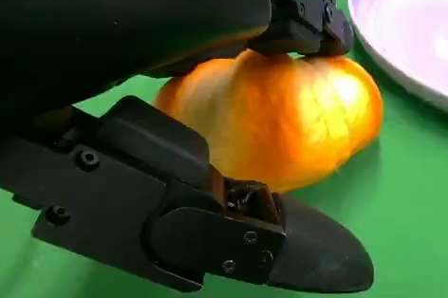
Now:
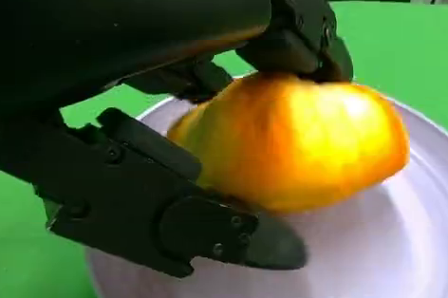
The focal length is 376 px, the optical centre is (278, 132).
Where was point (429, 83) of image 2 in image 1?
out of view
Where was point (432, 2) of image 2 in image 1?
out of view
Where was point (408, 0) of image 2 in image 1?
out of view
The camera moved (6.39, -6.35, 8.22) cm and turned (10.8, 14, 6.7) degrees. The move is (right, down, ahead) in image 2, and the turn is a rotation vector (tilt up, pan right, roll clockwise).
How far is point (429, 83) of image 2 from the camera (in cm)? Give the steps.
In image 1: out of view, so can't triangulate
Depth by eye ≈ 31.7 cm
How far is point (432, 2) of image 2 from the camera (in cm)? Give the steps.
In image 1: out of view, so can't triangulate
Depth by eye ≈ 95.0 cm
